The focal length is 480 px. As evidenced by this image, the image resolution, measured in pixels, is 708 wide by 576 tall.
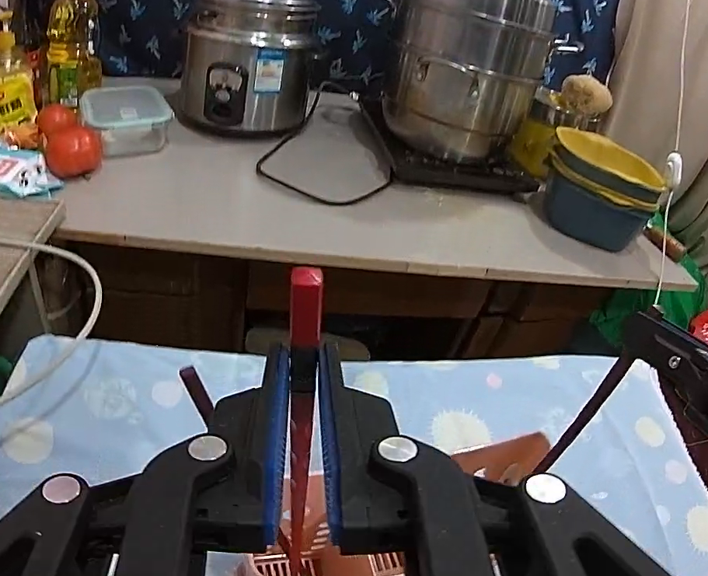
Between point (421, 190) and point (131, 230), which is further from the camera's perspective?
point (421, 190)

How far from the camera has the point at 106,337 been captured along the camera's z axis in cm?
76.4

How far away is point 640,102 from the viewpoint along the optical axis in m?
0.93

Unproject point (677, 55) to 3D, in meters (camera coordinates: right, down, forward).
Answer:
(0.788, -0.508, 0.841)

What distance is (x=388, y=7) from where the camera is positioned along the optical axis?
0.93m

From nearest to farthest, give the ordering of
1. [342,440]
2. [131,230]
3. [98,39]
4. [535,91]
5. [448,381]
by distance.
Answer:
[342,440] → [448,381] → [131,230] → [535,91] → [98,39]

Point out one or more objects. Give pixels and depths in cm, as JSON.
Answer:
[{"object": "red chopstick", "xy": [305, 317], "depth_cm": 11.4}, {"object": "rice cooker", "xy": [247, 68], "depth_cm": 69.6}, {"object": "counter", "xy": [224, 208], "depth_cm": 61.3}]

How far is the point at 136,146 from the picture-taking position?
666 millimetres

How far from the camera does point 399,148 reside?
78.5 centimetres

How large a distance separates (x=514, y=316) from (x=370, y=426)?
0.85m

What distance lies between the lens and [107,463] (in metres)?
0.34

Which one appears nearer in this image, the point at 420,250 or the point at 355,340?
the point at 420,250

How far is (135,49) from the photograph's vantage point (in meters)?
0.93

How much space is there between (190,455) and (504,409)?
0.45 meters

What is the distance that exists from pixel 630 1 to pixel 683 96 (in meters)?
0.27

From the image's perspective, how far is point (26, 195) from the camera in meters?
0.49

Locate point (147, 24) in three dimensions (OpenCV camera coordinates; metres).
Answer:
(-0.459, -0.588, 0.884)

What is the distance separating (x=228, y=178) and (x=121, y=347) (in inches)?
13.18
